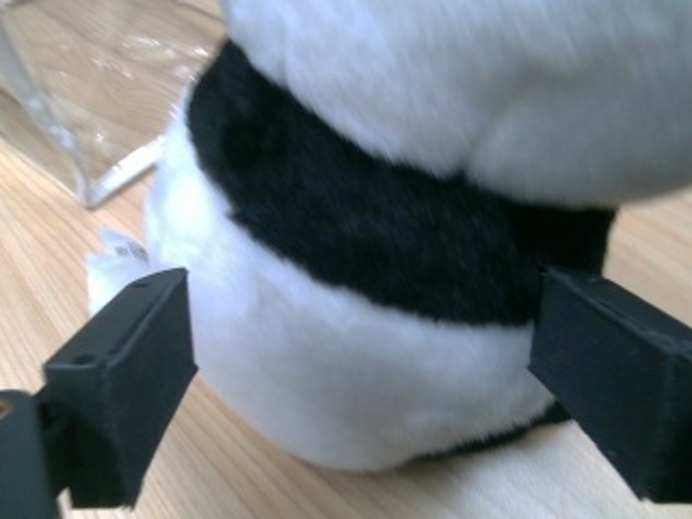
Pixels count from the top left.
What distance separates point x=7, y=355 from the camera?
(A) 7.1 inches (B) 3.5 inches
(A)
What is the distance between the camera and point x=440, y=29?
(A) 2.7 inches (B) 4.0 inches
(A)
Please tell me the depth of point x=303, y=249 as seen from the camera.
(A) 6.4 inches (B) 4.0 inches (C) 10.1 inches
(B)
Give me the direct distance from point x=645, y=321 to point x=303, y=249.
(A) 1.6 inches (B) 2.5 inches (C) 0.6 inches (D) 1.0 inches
(B)
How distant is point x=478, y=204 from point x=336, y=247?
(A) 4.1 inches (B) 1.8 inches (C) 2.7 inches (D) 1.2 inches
(D)
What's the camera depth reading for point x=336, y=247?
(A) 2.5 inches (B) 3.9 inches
(B)
